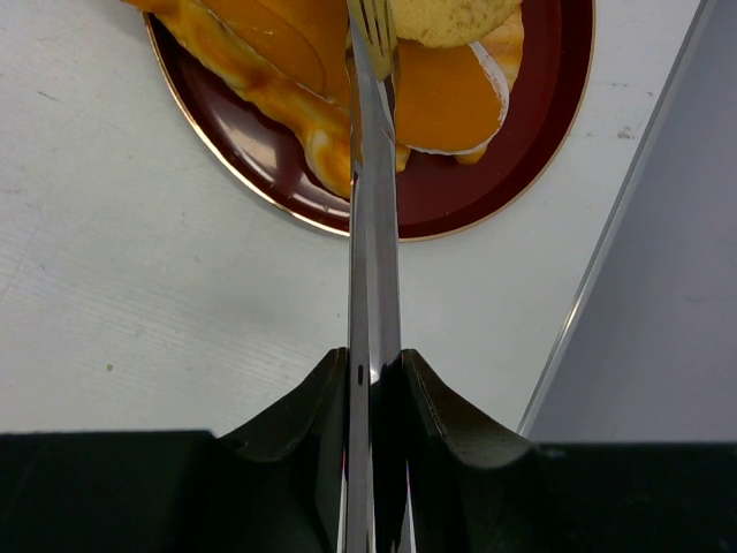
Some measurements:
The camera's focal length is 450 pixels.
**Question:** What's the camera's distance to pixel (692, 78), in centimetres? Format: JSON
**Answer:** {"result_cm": 41.3}

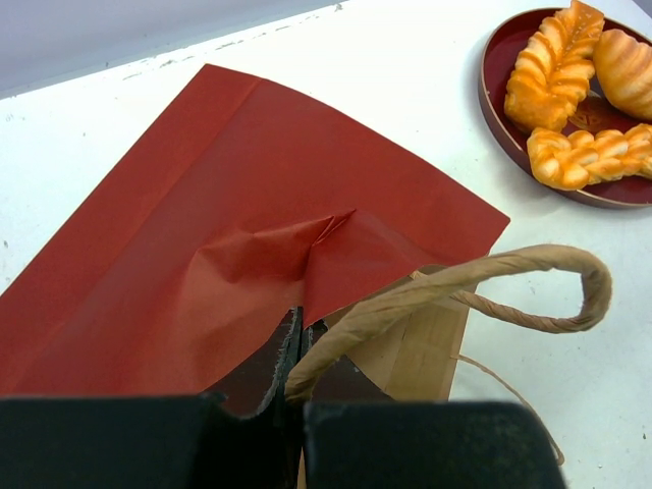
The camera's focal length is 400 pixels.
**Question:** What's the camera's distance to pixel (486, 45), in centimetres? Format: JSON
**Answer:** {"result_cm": 48.2}

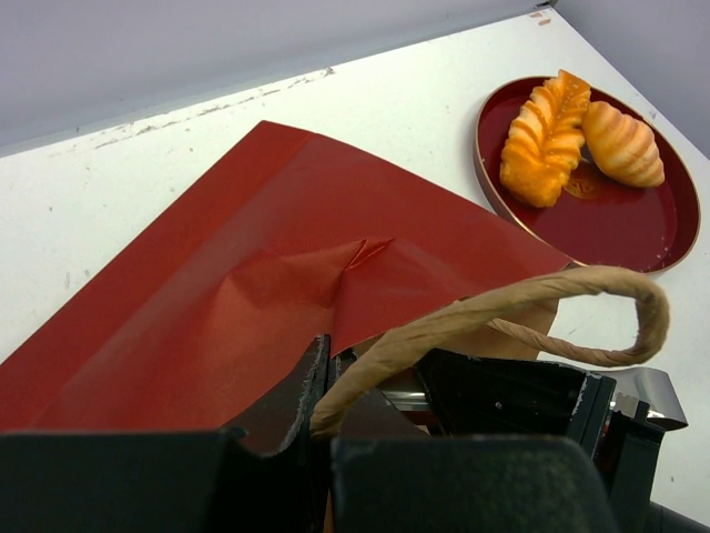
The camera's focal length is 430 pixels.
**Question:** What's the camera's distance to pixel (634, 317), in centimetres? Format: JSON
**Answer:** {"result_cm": 47.2}

